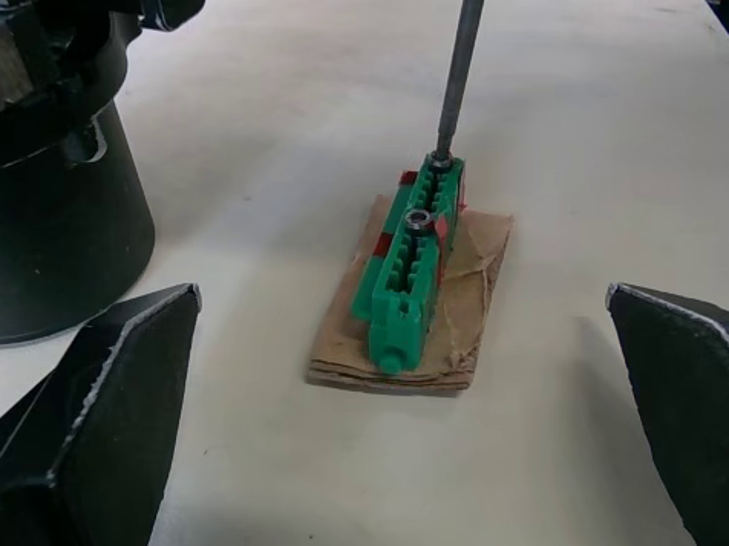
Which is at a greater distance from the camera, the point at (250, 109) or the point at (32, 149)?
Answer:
the point at (250, 109)
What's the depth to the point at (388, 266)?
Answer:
10.1 cm
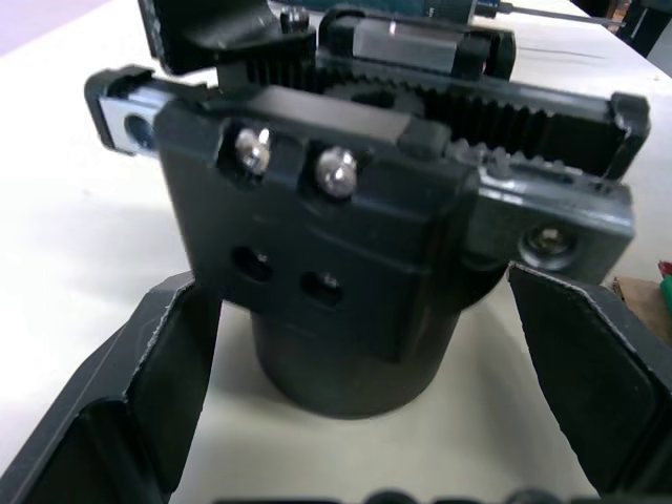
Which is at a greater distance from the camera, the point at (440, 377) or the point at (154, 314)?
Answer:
the point at (440, 377)
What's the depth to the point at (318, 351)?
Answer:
7.0 cm
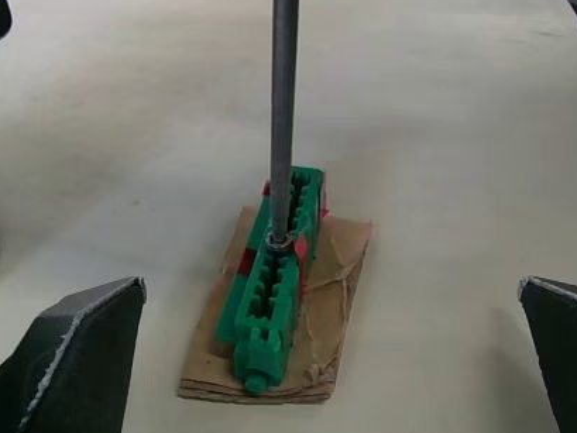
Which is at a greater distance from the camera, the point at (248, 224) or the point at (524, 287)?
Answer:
the point at (248, 224)
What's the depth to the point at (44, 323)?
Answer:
7.3 cm
